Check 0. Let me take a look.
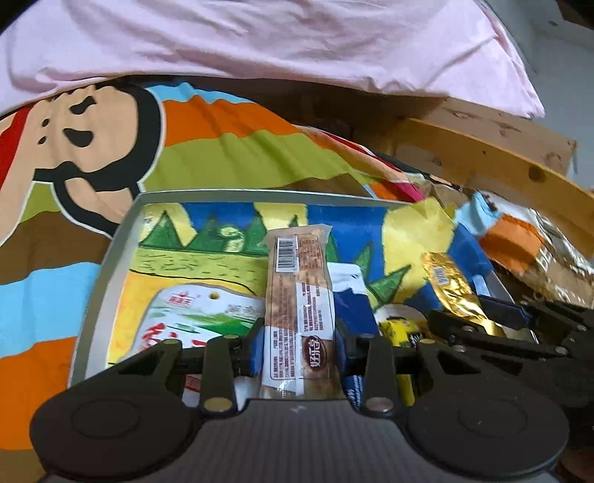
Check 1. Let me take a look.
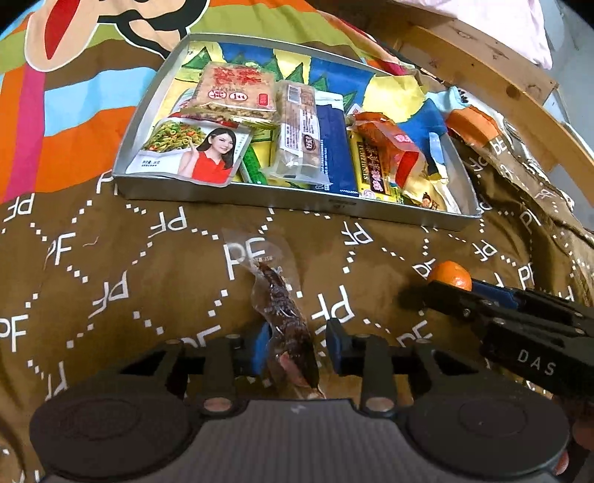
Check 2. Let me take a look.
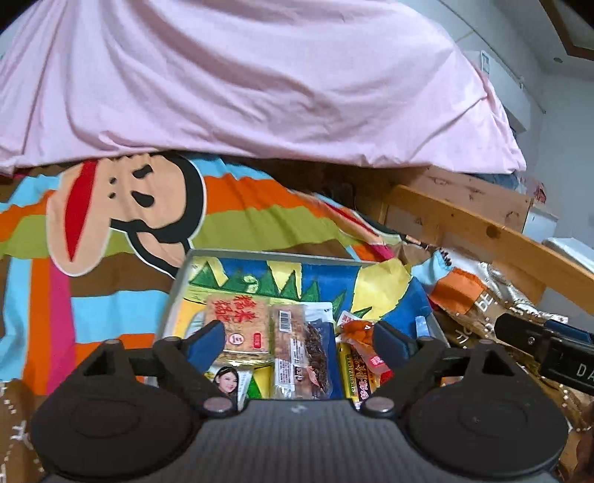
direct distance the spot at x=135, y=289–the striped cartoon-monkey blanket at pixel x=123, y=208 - 16 cm
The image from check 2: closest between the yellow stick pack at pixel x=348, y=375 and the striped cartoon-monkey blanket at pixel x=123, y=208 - the yellow stick pack
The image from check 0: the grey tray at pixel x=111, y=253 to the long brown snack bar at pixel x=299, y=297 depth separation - 4 cm
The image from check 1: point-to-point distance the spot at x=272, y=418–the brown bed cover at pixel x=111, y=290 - 15 cm
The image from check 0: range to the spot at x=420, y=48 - 38 cm
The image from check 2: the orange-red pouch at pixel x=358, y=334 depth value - 32 cm
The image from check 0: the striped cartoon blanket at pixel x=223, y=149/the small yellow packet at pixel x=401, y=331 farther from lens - the striped cartoon blanket
